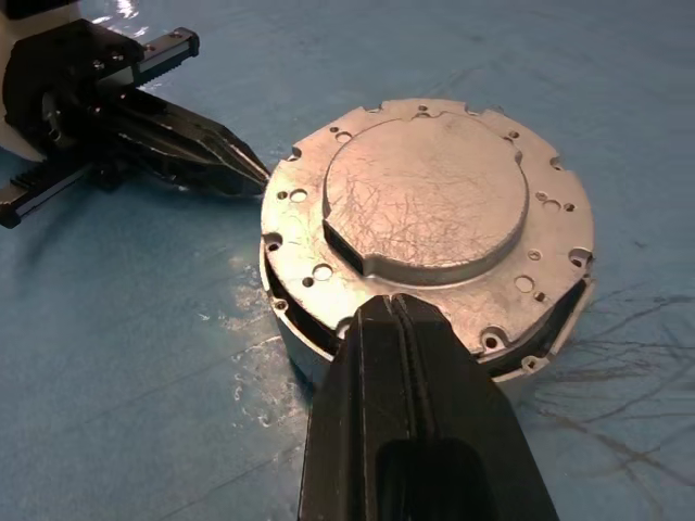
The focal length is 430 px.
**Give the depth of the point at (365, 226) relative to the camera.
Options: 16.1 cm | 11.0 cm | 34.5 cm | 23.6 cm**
11.0 cm

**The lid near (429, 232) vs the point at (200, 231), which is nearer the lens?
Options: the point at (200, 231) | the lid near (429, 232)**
the lid near (429, 232)

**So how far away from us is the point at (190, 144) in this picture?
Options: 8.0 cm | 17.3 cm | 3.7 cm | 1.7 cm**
17.3 cm

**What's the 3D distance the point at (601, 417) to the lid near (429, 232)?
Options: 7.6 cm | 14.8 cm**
7.6 cm

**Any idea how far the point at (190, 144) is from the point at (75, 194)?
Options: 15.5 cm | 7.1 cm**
7.1 cm

